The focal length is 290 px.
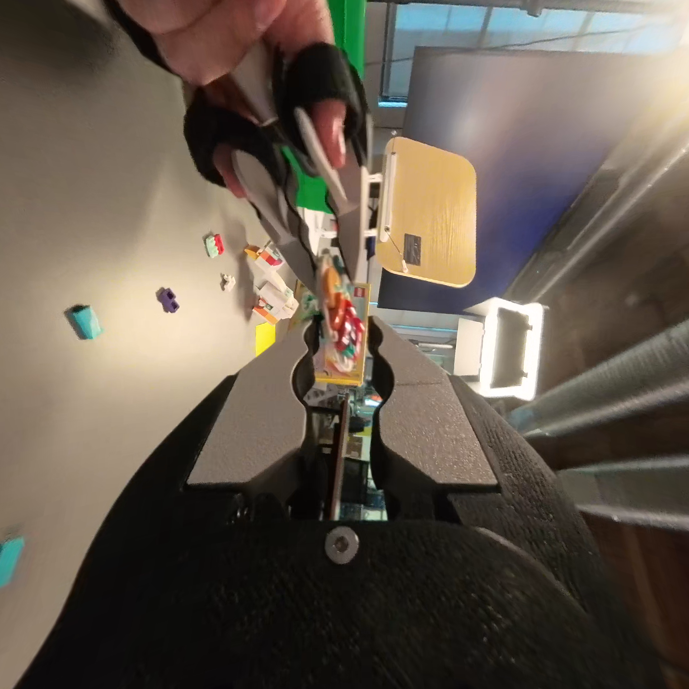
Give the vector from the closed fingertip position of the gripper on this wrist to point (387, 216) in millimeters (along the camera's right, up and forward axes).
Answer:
(89, 249, 442)

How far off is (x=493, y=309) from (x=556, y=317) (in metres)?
3.63

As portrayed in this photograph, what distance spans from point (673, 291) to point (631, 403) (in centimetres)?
103.2

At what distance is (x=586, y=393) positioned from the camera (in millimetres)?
2513

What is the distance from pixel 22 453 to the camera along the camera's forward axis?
0.406 ft

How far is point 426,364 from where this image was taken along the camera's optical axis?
0.328ft

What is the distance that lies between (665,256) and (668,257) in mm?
33

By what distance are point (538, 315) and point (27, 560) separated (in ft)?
2.47

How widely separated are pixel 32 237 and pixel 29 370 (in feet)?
0.18

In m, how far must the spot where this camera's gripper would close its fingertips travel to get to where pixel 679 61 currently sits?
1.83

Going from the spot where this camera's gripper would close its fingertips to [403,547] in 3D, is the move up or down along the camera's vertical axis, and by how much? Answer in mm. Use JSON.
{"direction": "down", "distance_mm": 48}

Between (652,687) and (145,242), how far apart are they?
244mm

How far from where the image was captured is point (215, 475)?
0.215ft

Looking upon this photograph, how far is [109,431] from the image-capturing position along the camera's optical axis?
0.17 metres

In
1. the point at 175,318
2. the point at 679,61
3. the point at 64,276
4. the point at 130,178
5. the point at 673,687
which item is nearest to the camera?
the point at 64,276

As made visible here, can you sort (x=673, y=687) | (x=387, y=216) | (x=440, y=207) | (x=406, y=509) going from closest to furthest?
(x=406, y=509) → (x=387, y=216) → (x=440, y=207) → (x=673, y=687)

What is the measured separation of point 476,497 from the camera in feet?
0.20

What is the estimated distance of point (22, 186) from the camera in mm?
115

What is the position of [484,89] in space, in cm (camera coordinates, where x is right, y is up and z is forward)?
(57.9, 105.2, 119.1)

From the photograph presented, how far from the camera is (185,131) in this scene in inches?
6.01

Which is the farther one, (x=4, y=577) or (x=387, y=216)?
(x=387, y=216)

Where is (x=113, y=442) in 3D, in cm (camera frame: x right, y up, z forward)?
(-13.5, -5.7, 16.9)

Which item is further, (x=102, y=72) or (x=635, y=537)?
(x=635, y=537)

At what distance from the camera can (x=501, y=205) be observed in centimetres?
159.1

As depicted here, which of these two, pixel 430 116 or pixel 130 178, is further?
pixel 430 116

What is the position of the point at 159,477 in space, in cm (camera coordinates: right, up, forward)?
(-4.2, -3.0, 6.5)

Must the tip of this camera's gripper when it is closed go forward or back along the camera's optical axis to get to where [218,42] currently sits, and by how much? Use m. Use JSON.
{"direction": "back", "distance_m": 0.039}
